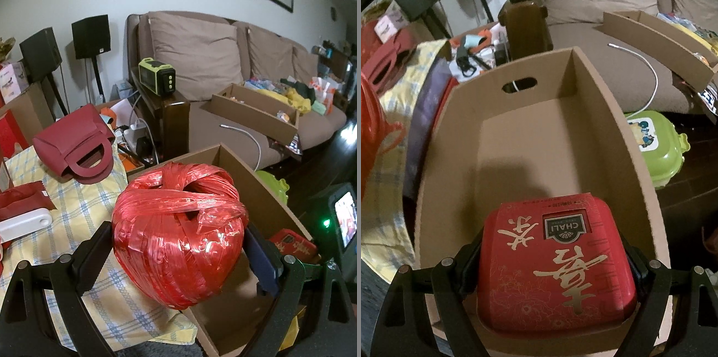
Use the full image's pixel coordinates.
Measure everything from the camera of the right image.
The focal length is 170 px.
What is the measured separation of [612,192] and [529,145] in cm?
15.6

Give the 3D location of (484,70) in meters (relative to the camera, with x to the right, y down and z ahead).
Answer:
(-0.176, -0.333, 0.429)

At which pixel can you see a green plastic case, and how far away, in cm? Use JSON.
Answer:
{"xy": [660, 142], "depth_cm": 31.5}

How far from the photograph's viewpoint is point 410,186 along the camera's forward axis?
0.170 m

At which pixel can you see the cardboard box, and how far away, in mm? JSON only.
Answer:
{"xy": [445, 137], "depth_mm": 229}

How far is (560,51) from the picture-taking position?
21.7 cm

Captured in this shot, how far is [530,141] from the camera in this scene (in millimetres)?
283

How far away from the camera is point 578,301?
52 mm

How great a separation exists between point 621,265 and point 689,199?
2.502 ft

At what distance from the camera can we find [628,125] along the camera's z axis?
13.4cm

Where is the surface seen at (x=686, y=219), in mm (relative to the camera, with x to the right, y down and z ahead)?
(613, 172, 494)

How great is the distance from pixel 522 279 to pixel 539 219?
1.27 inches

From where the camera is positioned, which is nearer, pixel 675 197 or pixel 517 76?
pixel 517 76

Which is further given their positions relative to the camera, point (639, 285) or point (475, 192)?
point (475, 192)

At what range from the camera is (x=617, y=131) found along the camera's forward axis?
140mm

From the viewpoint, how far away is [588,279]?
0.058 meters

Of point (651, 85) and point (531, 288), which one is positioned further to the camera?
point (651, 85)

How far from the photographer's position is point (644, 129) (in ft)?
1.133

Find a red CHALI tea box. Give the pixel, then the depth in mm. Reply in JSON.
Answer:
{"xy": [555, 263], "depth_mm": 66}

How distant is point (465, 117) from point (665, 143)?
1.429ft
